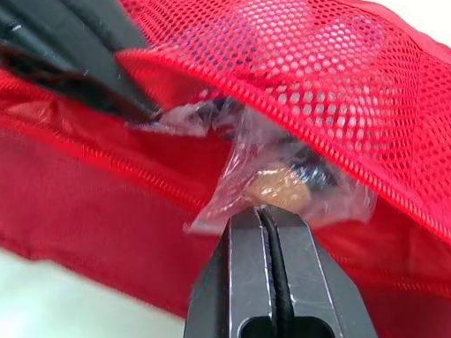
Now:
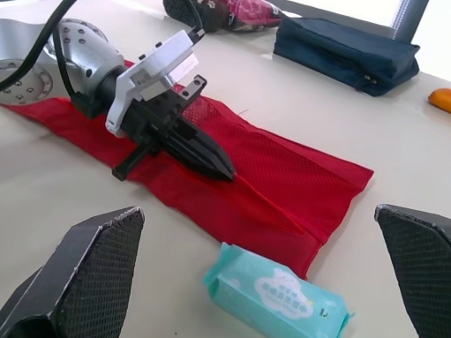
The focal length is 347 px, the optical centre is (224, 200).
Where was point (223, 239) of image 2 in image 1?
out of view
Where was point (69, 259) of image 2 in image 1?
on the gripper
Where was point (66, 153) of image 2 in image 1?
out of view
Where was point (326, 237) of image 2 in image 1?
out of view
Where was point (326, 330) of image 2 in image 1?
out of view
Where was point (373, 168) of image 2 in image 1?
out of view
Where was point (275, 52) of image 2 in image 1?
out of view
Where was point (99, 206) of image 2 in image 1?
out of view
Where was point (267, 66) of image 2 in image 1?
out of view
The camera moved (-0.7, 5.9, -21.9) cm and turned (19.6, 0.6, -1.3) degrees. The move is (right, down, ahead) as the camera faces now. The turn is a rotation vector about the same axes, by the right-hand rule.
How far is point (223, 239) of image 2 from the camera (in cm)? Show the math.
Same point in image 1: out of view, so can't triangulate
Estimated depth: about 27.7 cm
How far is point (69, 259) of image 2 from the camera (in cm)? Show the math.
Same point in image 1: it moves with the camera, so can't triangulate
Estimated depth: about 6.7 cm
